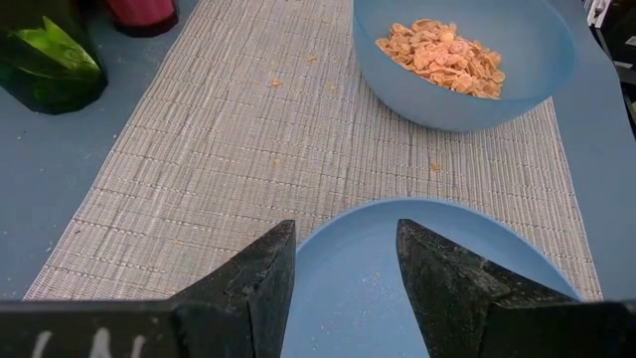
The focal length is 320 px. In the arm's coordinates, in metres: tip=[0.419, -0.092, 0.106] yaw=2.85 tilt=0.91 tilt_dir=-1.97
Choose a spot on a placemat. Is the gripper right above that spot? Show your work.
Placemat: at (263, 142)
Spot straight below the gripper: (317, 297)
Offset right in the image ≈ -0.042 m
Offset up in the image ≈ 0.115 m
Image right, in the arm's axes = (cos(yaw), sin(yaw)) = (cos(2.85), sin(2.85)) = (-0.958, 0.287)
Image up, in the arm's axes = (-sin(yaw), cos(yaw)) = (-0.287, -0.958)
Move = offset right · image right + offset up · image up = -0.042 · (-0.958, 0.287) + 0.115 · (-0.287, -0.958) = (0.007, -0.122) m
New position = tip + move = (0.419, -0.092) + (0.007, -0.122) = (0.426, -0.214) m
Distance to move = √(0.007² + (-0.122)²) = 0.122 m
Lined up (within 0.02 m)? 0.122 ≥ 0.02, so no
